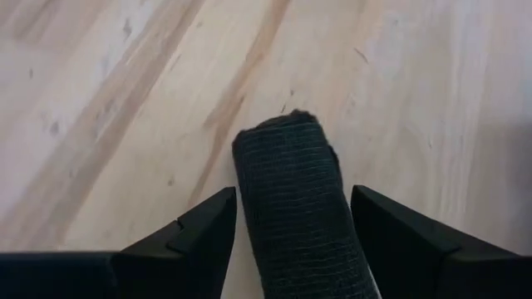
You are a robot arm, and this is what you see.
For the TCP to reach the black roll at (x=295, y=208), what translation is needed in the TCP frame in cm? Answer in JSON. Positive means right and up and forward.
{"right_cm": 0.0, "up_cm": 0.0, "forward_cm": -0.8}
